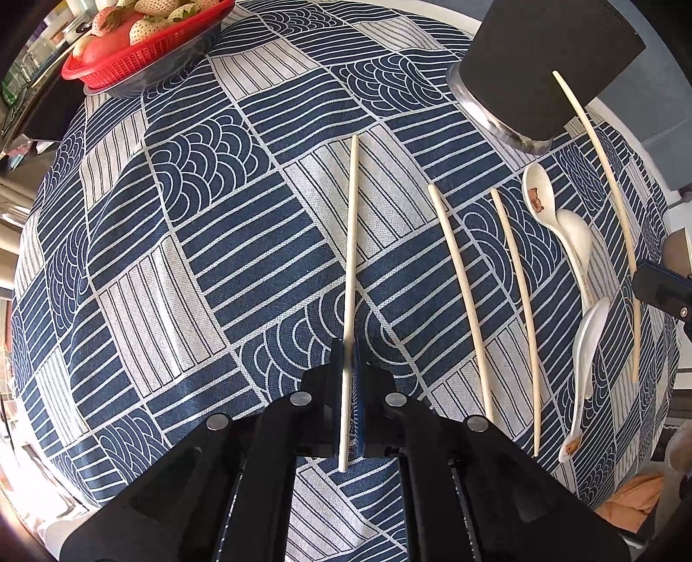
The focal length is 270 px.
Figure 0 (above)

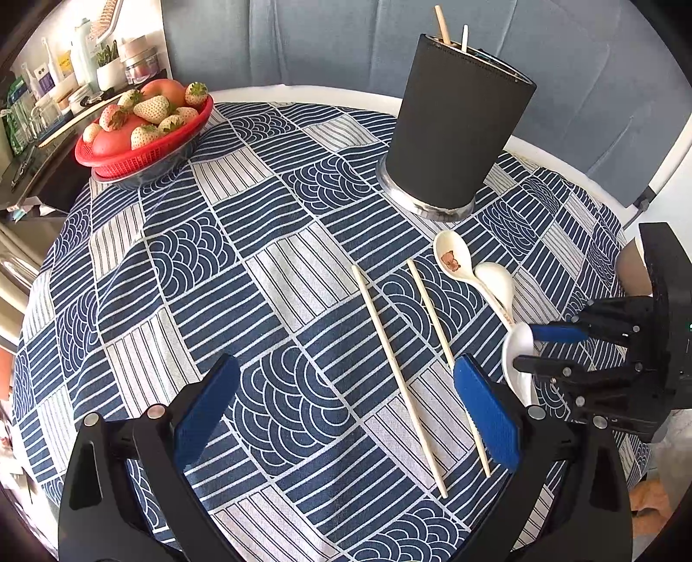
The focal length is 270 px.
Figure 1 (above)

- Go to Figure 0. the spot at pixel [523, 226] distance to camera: 152mm
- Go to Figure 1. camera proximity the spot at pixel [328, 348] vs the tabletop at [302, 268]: the spot at pixel [328, 348]
